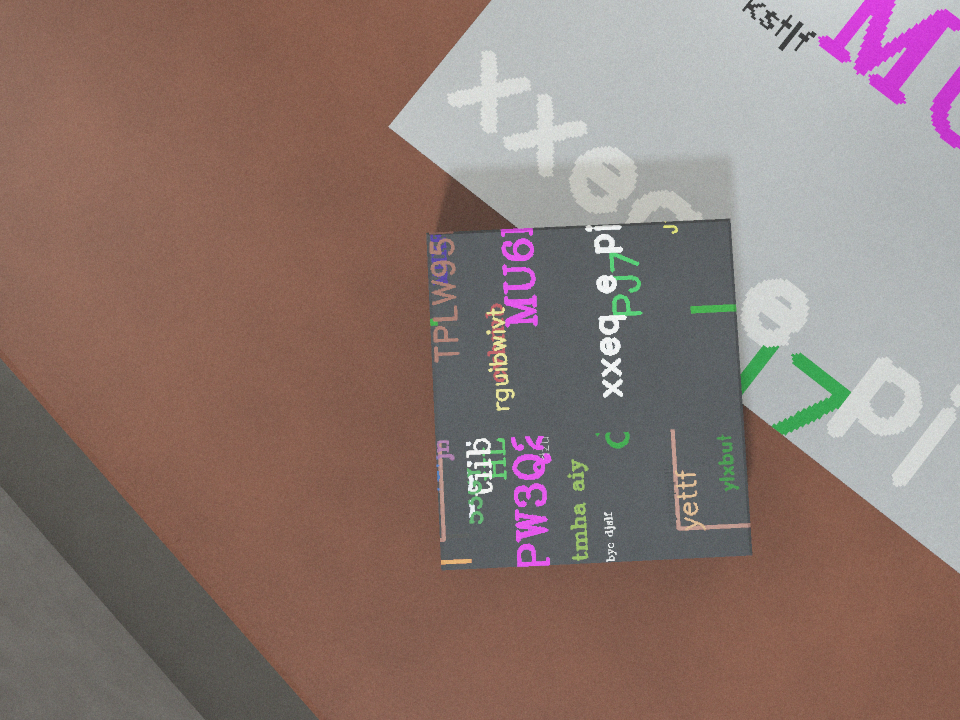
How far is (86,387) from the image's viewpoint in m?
0.36

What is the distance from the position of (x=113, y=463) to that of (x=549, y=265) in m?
0.12

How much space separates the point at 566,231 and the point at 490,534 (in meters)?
0.07

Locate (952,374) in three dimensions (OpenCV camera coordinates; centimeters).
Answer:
(12.3, 0.4, 35.7)

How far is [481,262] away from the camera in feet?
1.08

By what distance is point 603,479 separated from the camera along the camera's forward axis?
32.4 centimetres

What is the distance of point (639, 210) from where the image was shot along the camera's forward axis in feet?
1.18

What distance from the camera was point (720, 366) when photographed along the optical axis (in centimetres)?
32.7

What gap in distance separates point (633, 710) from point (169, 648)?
3.222ft

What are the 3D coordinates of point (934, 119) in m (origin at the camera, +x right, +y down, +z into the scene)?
(0.120, -0.063, 0.363)

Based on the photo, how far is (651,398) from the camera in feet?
1.07

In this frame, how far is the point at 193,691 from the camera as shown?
1.26m

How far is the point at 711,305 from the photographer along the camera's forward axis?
32.8 centimetres

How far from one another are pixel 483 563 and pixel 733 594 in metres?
0.07

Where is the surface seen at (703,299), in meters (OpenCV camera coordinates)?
(0.053, -0.014, 0.328)

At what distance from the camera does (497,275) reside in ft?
1.08

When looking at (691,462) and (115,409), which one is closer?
(691,462)

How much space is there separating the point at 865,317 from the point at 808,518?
5.4 cm

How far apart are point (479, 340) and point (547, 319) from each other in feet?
0.06

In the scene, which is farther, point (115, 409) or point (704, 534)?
point (115, 409)

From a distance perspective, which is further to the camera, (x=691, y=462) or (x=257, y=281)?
(x=257, y=281)
